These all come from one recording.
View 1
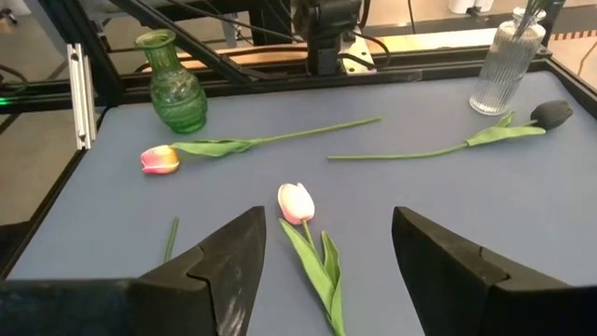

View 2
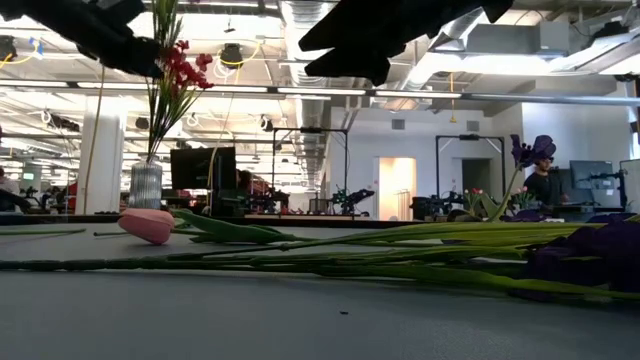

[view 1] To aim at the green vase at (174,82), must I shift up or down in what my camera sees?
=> Up.
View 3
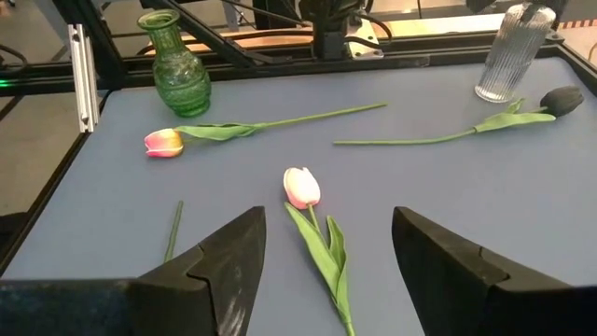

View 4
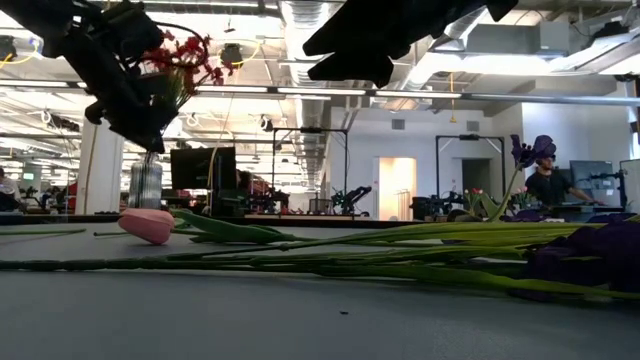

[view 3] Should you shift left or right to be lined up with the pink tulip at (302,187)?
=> Left.
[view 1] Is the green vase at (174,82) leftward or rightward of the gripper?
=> Left.
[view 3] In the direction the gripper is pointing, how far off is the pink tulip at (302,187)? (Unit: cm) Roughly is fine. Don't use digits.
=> Twenty centimetres.
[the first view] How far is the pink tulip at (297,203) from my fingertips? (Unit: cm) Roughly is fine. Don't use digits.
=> Twenty-one centimetres.
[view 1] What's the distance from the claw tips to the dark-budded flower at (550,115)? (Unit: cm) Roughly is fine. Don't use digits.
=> Forty-three centimetres.
